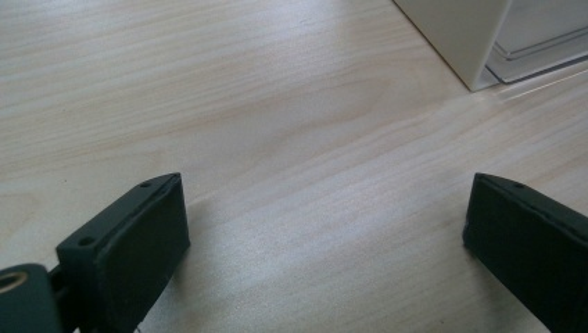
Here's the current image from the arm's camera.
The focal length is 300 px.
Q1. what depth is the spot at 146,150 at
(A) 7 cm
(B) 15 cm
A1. B

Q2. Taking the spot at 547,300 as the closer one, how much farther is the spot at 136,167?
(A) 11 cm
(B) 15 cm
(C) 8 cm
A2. C

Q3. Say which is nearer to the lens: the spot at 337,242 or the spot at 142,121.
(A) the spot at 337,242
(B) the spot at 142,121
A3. A

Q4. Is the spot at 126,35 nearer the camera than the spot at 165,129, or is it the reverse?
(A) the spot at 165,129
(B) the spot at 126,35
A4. A

